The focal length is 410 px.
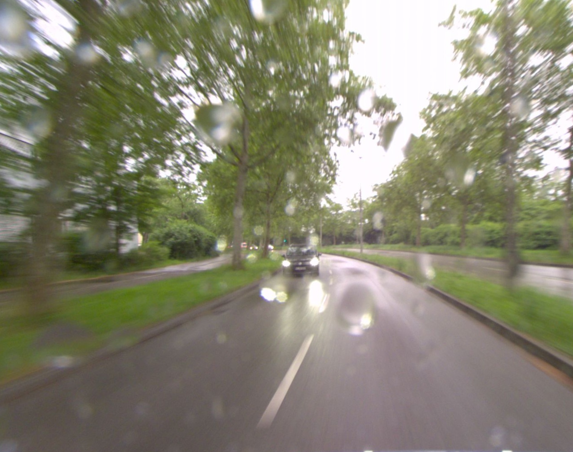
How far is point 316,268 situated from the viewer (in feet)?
66.0

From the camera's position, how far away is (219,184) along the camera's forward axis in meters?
37.5

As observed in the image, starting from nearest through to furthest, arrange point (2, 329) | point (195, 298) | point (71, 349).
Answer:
point (71, 349), point (2, 329), point (195, 298)

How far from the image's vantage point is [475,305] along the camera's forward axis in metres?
7.84

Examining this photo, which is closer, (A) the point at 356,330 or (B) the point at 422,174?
(A) the point at 356,330

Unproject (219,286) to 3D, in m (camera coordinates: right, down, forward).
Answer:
(-2.07, 2.06, 14.54)

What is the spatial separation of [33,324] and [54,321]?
0.29 m

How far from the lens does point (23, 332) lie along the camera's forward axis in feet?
25.5

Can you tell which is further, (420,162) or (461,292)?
(420,162)

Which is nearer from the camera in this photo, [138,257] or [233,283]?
[233,283]

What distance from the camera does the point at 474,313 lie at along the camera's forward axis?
754cm

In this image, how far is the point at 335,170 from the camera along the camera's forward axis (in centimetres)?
3564

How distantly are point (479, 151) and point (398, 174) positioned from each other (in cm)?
2749

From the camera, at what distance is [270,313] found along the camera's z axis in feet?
34.5

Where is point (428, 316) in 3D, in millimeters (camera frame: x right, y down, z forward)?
(3077, 1933, 8271)

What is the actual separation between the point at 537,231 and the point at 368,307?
3864 centimetres

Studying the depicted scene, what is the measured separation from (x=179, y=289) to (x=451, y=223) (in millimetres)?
55633

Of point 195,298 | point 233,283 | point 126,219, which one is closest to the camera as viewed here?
point 195,298

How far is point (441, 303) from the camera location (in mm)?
9835

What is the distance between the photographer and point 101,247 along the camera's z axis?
2348 cm

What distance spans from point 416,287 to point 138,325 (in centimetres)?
873

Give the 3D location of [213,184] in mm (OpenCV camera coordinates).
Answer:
(-5316, -3229, 35260)

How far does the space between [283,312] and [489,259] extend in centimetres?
2033
